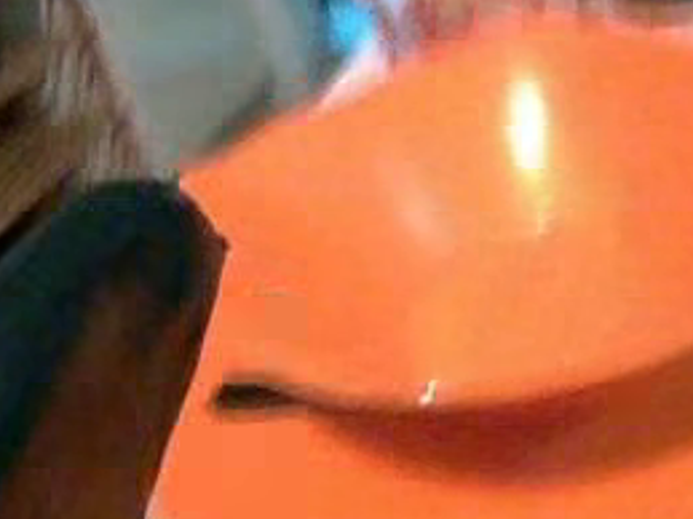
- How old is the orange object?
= Can't tell from the photo.
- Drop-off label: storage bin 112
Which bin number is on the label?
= The label says bin 112.
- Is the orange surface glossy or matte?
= Glossy
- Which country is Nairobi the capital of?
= Kenya
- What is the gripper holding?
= Nothing that's clearly visible.
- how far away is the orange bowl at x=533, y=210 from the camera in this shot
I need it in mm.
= 343
